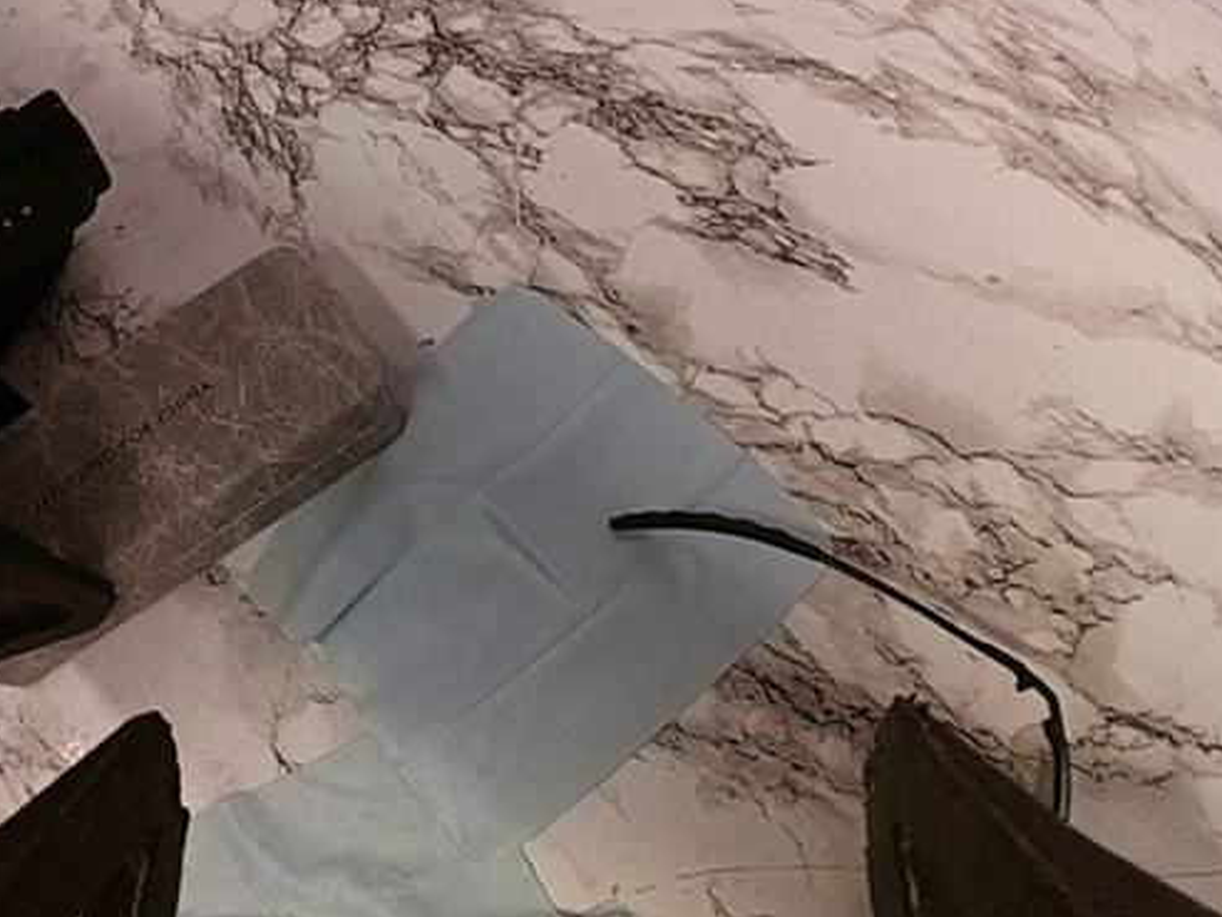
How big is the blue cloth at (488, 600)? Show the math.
Actual span ≈ 13.2 cm
Endpoints: (367, 722), (684, 406)
Span in the image = √((684 − 367)² + (722 − 406)²) = 448 px
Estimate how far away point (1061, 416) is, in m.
0.244
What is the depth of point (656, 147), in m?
0.315
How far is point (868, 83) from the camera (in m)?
0.326
